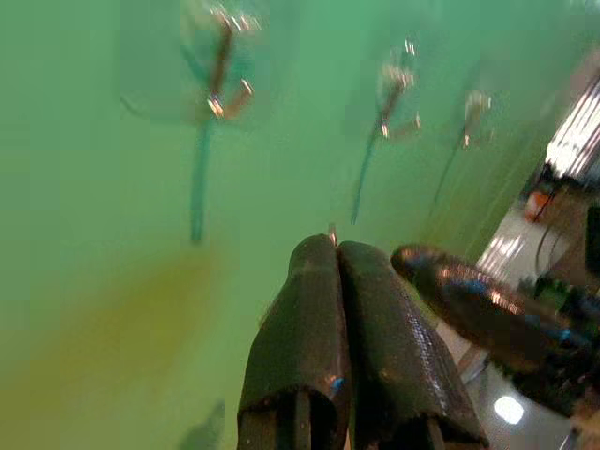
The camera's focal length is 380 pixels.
Q: By how much does the camera's distance to pixel (x=415, y=78) exceed its distance to pixel (x=157, y=262), in millimeters? No need to be exact.
A: 48
Q: the depth at pixel (x=316, y=304), in millimeters? No need to be exact.
A: 66
Q: What's the range from the camera to pixel (x=305, y=323), in millimeters? No need to be exact.
A: 62
Q: Tell me the distance between pixel (x=426, y=330) and pixel (x=580, y=91). Measure in millimeters. No need to be exact.
A: 449
Q: How do pixel (x=426, y=330) and pixel (x=268, y=224) compare, which is closer to the camera?
A: pixel (x=426, y=330)
